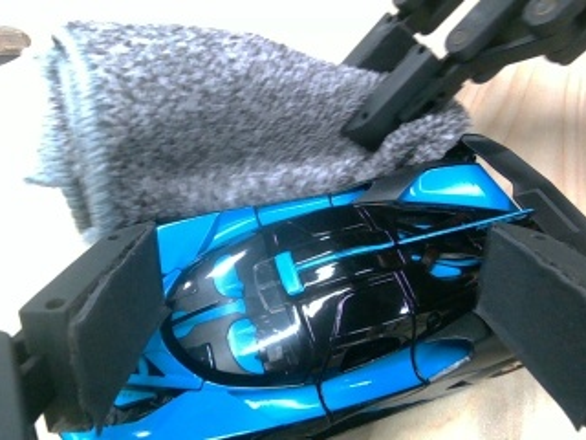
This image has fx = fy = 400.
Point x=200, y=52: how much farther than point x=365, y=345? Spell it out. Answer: Two centimetres.
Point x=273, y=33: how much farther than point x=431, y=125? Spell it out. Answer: Ten centimetres.
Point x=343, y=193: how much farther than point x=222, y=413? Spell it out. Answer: Four centimetres.
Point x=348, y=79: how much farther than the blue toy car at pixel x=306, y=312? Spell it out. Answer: Four centimetres.
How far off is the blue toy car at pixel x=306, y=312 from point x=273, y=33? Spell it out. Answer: Twenty centimetres.
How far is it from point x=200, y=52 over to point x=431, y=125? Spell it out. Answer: Eight centimetres.
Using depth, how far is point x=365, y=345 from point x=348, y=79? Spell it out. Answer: Nine centimetres.
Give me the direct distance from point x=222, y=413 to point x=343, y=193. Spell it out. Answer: Seven centimetres.
